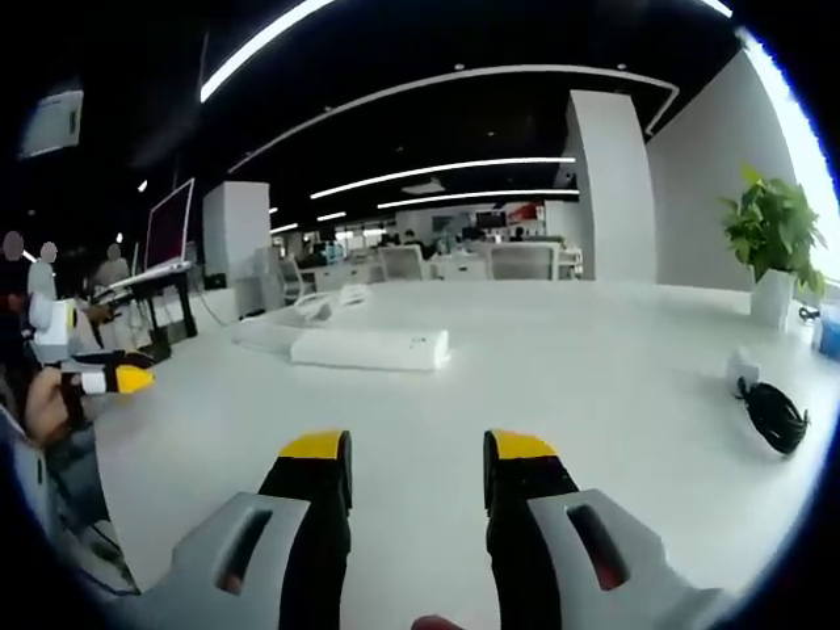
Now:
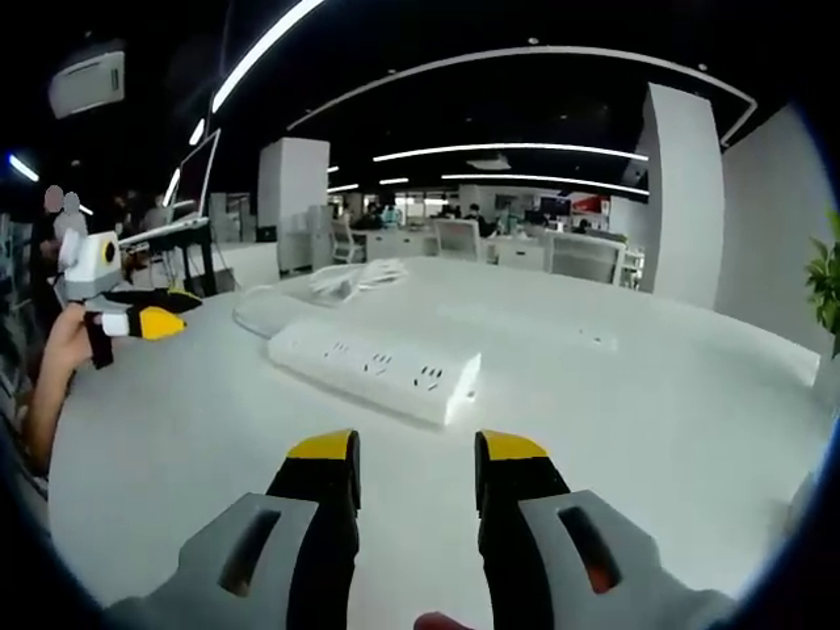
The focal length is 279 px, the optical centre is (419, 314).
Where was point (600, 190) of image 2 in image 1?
[533, 197]
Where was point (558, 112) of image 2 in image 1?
[486, 129]
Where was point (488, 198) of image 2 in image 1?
[425, 222]
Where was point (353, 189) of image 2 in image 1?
[293, 229]
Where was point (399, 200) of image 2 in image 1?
[339, 234]
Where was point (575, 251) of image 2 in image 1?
[513, 258]
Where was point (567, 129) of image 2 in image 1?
[496, 144]
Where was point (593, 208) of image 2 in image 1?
[529, 215]
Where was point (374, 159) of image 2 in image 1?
[312, 196]
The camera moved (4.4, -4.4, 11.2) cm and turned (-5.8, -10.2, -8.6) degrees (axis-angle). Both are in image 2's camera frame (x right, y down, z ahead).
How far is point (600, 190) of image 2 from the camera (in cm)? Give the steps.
Same point in image 1: (533, 197)
Lens distortion: too large to triangulate
Depth ~ 388.6 cm
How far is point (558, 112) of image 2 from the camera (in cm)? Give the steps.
Same point in image 1: (486, 129)
Lens distortion: too large to triangulate
Depth ~ 258.6 cm
